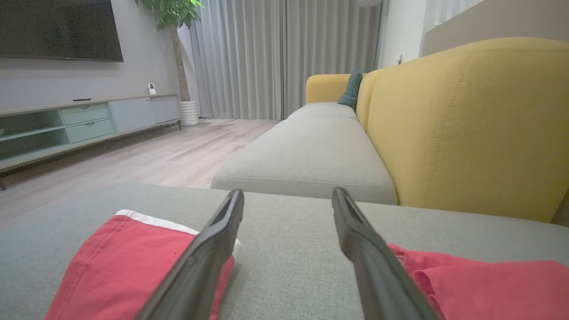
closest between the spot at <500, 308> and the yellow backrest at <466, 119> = spot at <500, 308>
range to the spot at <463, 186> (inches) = 18
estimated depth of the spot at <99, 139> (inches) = 79
